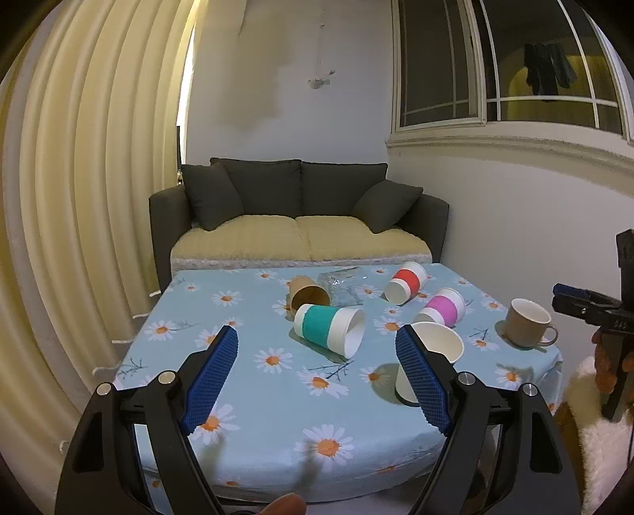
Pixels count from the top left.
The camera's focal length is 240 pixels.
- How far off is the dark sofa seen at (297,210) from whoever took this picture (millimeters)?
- 1415 millimeters.
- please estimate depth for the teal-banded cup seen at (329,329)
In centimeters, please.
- 32.6 centimeters.
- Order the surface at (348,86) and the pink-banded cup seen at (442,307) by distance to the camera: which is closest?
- The pink-banded cup seen at (442,307).
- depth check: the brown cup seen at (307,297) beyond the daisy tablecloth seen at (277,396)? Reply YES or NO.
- YES.
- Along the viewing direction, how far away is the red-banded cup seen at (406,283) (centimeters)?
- 47.8 centimeters.
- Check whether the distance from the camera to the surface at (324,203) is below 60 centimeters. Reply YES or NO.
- NO.
